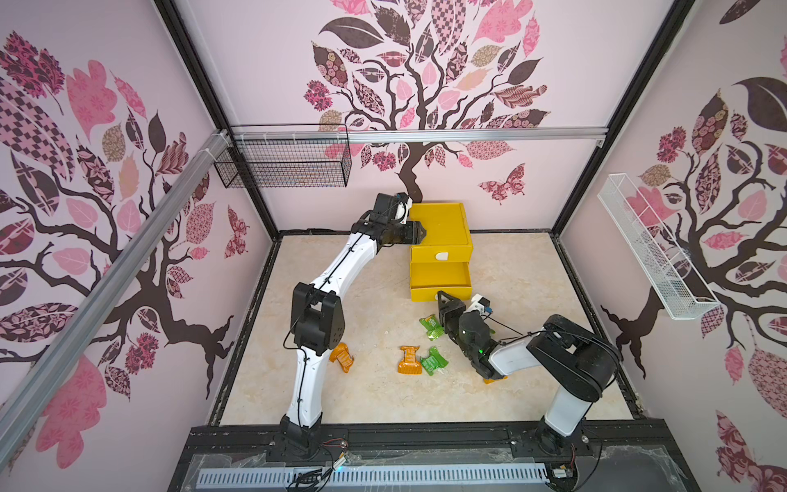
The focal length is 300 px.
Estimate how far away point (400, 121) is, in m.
0.94
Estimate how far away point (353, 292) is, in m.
1.06
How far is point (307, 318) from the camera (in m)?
0.59
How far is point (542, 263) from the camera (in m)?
1.15
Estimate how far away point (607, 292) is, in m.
0.96
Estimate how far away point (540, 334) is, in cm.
54.9
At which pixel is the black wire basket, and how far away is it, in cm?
(240, 163), 99.7 cm
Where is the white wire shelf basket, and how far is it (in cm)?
(636, 228), 85.8 cm
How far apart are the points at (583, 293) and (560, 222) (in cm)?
30.0
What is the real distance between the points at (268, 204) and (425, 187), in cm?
62.4
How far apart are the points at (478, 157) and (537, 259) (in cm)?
45.8
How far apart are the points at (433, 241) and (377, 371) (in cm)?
42.2
